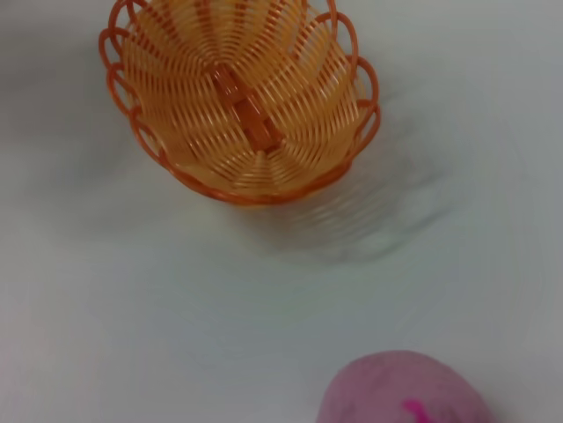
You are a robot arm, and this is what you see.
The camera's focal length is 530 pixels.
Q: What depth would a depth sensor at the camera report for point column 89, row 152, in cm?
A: I'd estimate 30.4 centimeters.
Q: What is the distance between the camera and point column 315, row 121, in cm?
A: Its depth is about 28.5 centimeters.
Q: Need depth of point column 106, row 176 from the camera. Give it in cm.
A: I'd say 29.4 centimeters.
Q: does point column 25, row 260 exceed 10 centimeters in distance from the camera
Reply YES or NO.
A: YES
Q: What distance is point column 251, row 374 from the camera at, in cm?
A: Depth: 23.1 centimeters.
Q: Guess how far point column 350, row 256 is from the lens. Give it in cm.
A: Point column 350, row 256 sits about 25.6 centimeters away.
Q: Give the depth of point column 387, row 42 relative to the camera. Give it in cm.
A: The depth is 33.2 centimeters.
